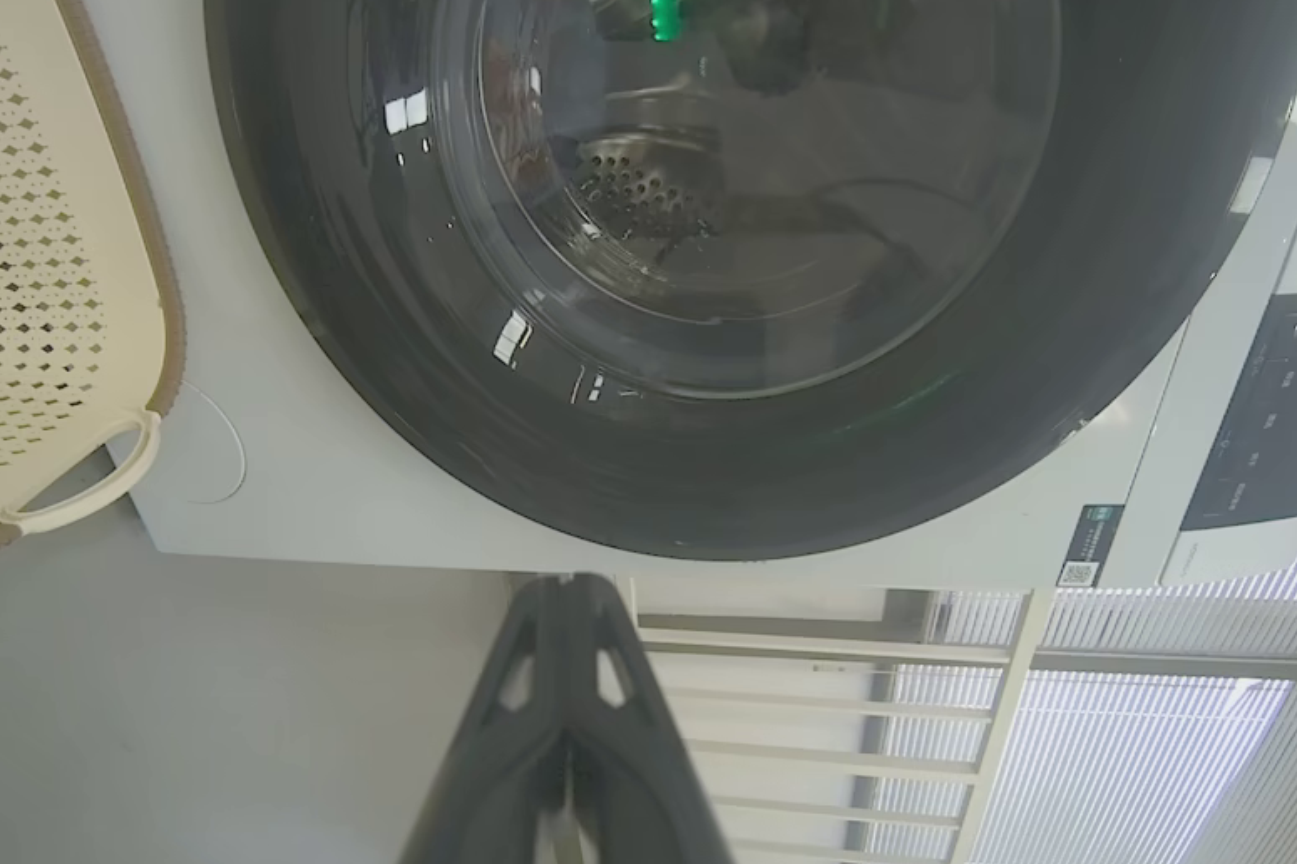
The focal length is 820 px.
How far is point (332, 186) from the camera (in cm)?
38.6
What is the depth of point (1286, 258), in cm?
37.6
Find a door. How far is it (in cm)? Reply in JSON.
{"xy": [389, 337], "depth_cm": 41.8}
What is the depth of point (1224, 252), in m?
0.34
